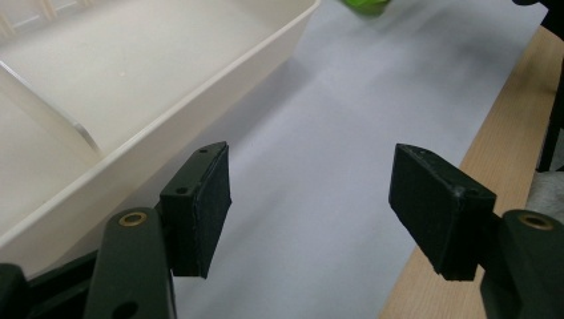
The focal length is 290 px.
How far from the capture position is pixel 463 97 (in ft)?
0.83

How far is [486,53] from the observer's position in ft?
0.97

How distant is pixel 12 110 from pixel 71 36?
61 mm

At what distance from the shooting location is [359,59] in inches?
9.56

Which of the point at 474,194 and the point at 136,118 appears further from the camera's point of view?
the point at 136,118

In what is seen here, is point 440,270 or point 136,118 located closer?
point 440,270

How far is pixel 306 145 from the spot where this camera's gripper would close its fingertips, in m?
0.08

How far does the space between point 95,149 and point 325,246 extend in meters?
0.12

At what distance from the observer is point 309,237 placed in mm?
161

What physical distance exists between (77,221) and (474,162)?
0.28 metres

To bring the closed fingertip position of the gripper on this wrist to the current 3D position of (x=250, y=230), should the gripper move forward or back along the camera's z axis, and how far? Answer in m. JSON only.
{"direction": "forward", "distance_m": 0.043}

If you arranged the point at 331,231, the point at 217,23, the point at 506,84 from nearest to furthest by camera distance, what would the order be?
the point at 331,231 < the point at 217,23 < the point at 506,84

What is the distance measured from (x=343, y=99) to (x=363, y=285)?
129 mm

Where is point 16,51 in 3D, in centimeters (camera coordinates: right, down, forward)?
(-15.6, -6.4, 16.9)

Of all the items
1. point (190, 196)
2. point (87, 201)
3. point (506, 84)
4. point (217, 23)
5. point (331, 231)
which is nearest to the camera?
point (190, 196)

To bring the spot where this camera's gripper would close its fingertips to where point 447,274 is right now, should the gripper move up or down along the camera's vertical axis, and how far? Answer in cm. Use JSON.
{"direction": "down", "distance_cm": 2.9}

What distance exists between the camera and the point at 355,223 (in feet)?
0.56

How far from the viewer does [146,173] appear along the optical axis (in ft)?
0.46

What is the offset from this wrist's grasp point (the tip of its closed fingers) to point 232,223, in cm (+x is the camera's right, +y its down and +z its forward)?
(-3.6, 3.2, 4.2)

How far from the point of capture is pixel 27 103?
4.92 inches

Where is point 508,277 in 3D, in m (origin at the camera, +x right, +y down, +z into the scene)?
(0.050, 0.026, 0.063)

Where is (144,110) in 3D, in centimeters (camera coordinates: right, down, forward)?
(-8.2, -2.9, 17.1)

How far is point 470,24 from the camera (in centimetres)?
31.5

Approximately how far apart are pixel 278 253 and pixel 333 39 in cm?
18.5

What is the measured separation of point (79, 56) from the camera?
0.18 metres

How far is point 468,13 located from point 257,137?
1.015 feet

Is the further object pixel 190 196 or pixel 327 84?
pixel 327 84
